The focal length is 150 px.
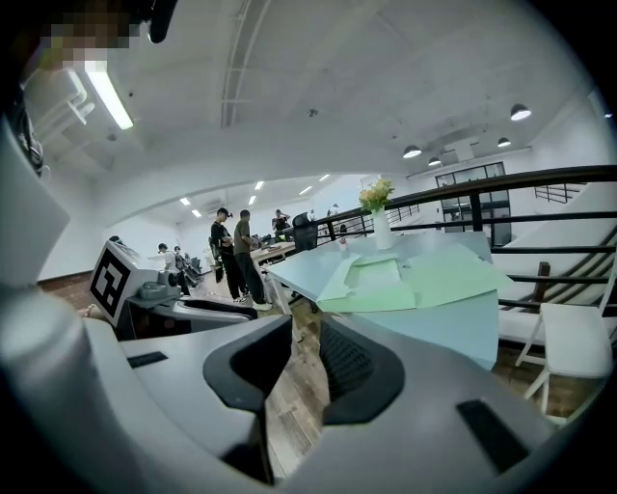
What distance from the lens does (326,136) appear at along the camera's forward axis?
312.0 cm

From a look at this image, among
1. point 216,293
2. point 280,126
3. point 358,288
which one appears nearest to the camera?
point 358,288

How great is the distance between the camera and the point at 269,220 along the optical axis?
515.3 centimetres

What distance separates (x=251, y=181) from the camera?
269.8cm

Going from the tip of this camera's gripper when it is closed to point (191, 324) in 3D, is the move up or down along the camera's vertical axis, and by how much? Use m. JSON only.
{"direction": "down", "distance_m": 0.023}

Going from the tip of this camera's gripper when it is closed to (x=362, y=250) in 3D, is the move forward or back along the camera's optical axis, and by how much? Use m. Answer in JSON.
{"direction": "forward", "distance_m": 0.754}

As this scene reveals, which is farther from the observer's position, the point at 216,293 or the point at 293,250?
the point at 216,293

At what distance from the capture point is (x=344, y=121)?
9.833 feet

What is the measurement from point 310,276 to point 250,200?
500.7 cm

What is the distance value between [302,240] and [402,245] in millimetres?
1346

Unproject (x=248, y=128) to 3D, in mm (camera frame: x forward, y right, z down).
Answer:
(2400, -1235, -2373)

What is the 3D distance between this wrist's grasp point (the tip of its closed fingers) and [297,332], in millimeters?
1329

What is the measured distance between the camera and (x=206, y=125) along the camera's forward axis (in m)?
2.01

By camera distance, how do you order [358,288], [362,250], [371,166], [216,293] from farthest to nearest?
[371,166], [216,293], [362,250], [358,288]

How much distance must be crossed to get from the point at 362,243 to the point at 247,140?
302.1 centimetres

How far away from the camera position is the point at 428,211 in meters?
5.09

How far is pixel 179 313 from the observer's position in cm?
10.5

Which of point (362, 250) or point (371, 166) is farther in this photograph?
point (371, 166)

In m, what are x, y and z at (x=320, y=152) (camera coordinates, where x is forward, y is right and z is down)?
(3.200, 0.291, -2.227)

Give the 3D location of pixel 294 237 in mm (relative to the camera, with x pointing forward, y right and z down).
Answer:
(2041, -198, -95)

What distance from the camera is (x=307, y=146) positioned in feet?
9.88

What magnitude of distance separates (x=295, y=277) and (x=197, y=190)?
274.2 centimetres

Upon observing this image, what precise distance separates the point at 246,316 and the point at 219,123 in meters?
3.55

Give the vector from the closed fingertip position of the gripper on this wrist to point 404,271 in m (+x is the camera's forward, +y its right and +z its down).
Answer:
(0.348, 0.343, 0.042)

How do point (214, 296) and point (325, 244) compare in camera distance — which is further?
point (214, 296)

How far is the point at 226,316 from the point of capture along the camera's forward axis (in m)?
0.12

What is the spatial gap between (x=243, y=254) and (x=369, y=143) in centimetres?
451.6
